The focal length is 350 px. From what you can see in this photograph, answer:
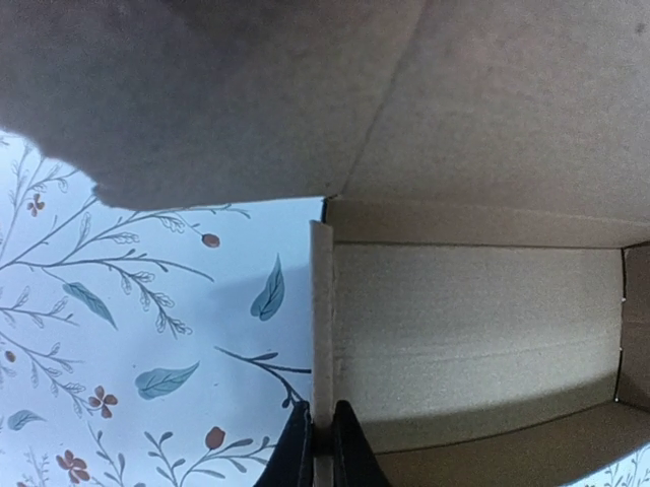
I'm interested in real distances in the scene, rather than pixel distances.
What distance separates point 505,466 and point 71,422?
0.634 feet

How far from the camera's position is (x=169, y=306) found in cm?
13.4

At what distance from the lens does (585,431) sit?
4.50 inches

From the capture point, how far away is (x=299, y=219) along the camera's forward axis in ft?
0.474

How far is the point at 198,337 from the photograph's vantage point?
13.2 cm

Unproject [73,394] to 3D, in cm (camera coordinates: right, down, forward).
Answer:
(-11.6, 7.3, 12.1)

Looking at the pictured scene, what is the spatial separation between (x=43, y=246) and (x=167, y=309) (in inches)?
3.03

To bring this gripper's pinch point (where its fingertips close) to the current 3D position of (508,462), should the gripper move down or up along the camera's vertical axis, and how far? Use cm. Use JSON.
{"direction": "down", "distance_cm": 3.9}

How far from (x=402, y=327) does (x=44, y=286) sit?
167 mm

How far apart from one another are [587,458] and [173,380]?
0.593 feet

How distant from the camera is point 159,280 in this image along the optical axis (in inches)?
5.32

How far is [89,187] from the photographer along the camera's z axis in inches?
5.50

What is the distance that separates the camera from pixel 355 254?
0.443ft

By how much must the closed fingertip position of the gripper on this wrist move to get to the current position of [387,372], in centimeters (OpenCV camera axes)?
(2.6, 0.1, 3.7)

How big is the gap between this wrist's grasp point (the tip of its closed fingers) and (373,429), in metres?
0.046

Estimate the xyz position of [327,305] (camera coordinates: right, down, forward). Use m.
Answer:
(0.001, 0.017, 0.086)

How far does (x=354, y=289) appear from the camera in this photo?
13.3 cm

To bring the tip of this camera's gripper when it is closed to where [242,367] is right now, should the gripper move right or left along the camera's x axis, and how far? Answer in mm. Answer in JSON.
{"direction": "left", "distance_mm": 33}

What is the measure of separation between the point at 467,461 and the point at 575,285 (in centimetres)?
9.9

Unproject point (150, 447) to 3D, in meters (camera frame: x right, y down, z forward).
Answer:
(-0.075, 0.093, 0.121)

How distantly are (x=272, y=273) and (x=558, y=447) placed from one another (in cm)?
15.0

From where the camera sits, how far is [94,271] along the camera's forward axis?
13.3 centimetres
